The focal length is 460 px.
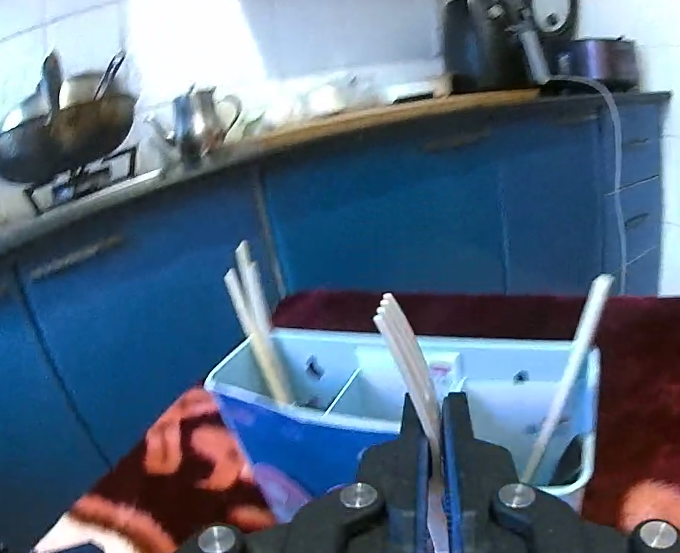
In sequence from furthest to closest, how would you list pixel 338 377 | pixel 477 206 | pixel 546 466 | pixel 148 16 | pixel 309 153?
pixel 148 16
pixel 477 206
pixel 309 153
pixel 338 377
pixel 546 466

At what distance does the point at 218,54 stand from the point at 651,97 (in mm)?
1194

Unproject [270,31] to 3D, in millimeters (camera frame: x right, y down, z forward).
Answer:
(-205, -627, 1065)

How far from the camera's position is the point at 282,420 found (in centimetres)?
19.7

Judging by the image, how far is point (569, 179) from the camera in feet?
3.143

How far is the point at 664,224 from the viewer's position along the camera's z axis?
1.226 metres

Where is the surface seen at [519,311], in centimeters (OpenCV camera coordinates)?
(18.5, 3.7, 45.0)

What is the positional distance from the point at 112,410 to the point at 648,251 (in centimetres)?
148.3

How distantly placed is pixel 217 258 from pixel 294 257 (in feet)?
0.399

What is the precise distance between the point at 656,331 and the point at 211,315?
0.579 meters

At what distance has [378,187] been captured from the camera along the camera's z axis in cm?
74.3

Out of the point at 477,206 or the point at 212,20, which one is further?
the point at 212,20

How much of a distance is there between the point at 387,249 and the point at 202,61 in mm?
688

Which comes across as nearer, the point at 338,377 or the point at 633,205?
the point at 338,377

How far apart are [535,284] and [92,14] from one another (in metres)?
1.252

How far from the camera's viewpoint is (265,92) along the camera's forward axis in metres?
1.108

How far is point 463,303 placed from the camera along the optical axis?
19.37 inches

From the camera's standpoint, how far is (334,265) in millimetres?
744

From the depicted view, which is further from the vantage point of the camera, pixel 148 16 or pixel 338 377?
pixel 148 16

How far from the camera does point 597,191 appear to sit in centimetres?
102.0

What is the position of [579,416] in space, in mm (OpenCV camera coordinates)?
(109, 65, 184)

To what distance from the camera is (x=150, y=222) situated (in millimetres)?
597

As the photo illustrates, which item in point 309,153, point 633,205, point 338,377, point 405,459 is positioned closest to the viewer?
point 405,459
